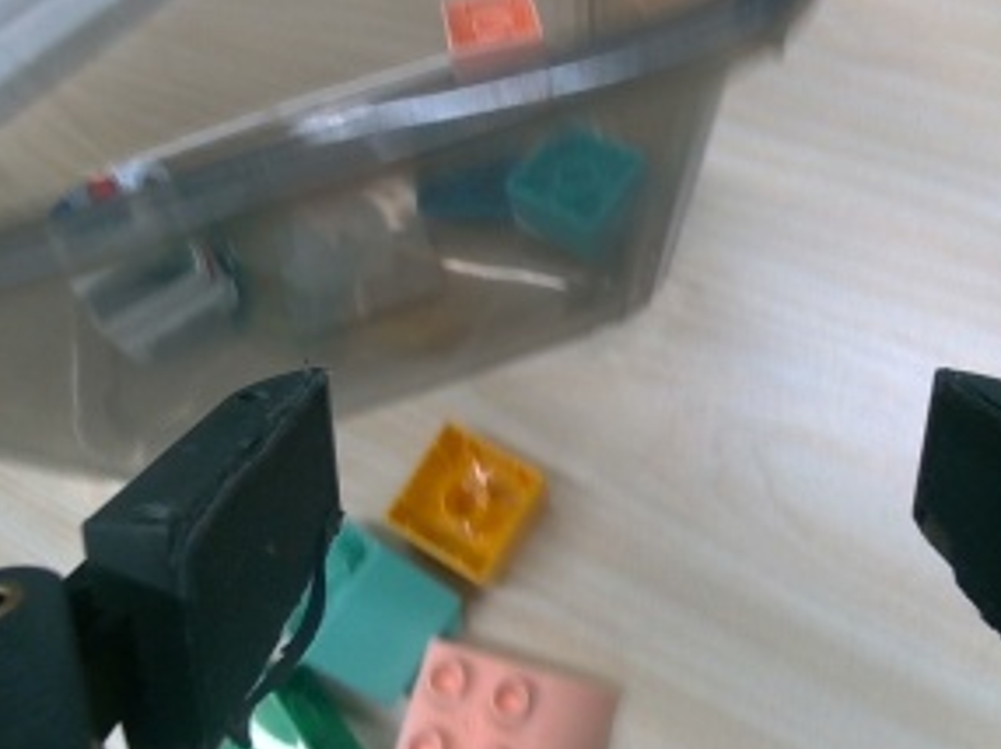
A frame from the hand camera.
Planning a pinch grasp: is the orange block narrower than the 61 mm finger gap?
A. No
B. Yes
B
